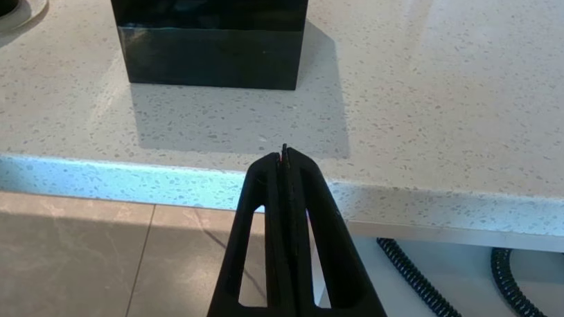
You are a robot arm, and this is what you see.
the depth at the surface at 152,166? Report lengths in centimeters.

29.1 cm

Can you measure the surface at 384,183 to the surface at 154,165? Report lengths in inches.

6.0 in

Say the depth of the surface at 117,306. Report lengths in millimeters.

1085 mm

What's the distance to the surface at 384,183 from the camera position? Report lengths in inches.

11.8 in

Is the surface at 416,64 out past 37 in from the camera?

no

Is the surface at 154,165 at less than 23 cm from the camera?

no

